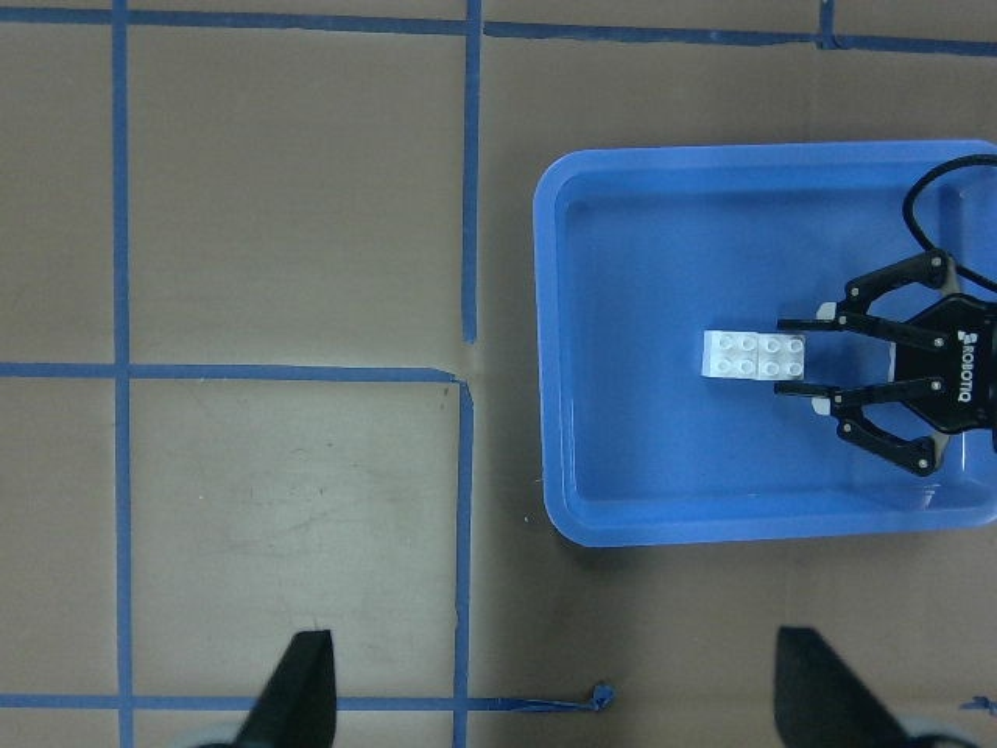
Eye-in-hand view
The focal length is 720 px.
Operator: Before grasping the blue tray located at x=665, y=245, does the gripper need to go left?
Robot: no
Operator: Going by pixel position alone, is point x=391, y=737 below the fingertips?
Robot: yes
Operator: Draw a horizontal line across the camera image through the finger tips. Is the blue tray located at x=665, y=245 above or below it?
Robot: above
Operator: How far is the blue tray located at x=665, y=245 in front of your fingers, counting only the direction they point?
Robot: 0.366 m
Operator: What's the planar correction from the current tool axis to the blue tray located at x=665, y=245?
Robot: right 0.100 m, then up 0.110 m
